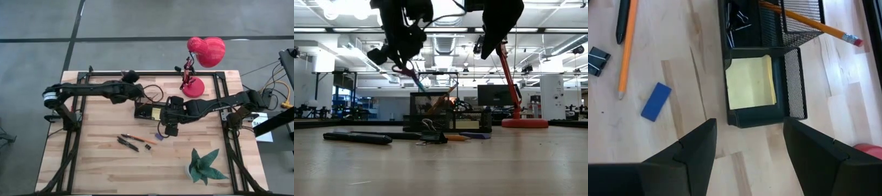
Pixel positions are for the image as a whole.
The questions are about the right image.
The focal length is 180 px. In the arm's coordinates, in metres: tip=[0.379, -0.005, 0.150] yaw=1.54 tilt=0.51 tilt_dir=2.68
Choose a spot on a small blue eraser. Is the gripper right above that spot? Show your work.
Small blue eraser: pixel (655, 102)
Where the gripper would land: (720, 120)
Offset right in the image ≈ -0.089 m
Offset up in the image ≈ 0.023 m
Image right, in the arm's axes = (cos(yaw), sin(yaw)) = (cos(1.54), sin(1.54)) = (0.031, 1.000)
Image up, in the arm's axes = (-sin(yaw), cos(yaw)) = (-1.000, 0.031)
Move = offset right × image right + offset up × image up = -0.089 × (0.031, 1.000) + 0.023 × (-1.000, 0.031) = (-0.026, -0.088) m
Goal = tip + move = (0.379, -0.005) + (-0.026, -0.088) = (0.353, -0.093) m
Length of the move = √((-0.026)² + (-0.088)²) = 0.092 m
Lined up (within 0.02 m)? 0.092 ≥ 0.02, so no
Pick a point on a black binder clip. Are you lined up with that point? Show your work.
Black binder clip: pixel (591, 59)
Where the gripper would land: (720, 120)
Offset right in the image ≈ -0.164 m
Offset up in the image ≈ 0.075 m
Image right, in the arm's axes = (cos(yaw), sin(yaw)) = (cos(1.54), sin(1.54)) = (0.031, 1.000)
Image up, in the arm's axes = (-sin(yaw), cos(yaw)) = (-1.000, 0.031)
Move = offset right × image right + offset up × image up = -0.164 × (0.031, 1.000) + 0.075 × (-1.000, 0.031) = (-0.080, -0.162) m
Goal = tip + move = (0.379, -0.005) + (-0.080, -0.162) = (0.299, -0.167) m
Length of the move = √((-0.080)² + (-0.162)²) = 0.181 m
Lined up (within 0.02 m)? 0.181 ≥ 0.02, so no
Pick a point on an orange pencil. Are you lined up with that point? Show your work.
Orange pencil: pixel (628, 46)
Where the gripper would land: (720, 120)
Offset right in the image ≈ -0.125 m
Offset up in the image ≈ 0.096 m
Image right, in the arm's axes = (cos(yaw), sin(yaw)) = (cos(1.54), sin(1.54)) = (0.031, 1.000)
Image up, in the arm's axes = (-sin(yaw), cos(yaw)) = (-1.000, 0.031)
Move = offset right × image right + offset up × image up = -0.125 × (0.031, 1.000) + 0.096 × (-1.000, 0.031) = (-0.100, -0.122) m
Goal = tip + move = (0.379, -0.005) + (-0.100, -0.122) = (0.279, -0.127) m
Length of the move = √((-0.100)² + (-0.122)²) = 0.158 m
Lined up (within 0.02 m)? 0.158 ≥ 0.02, so no
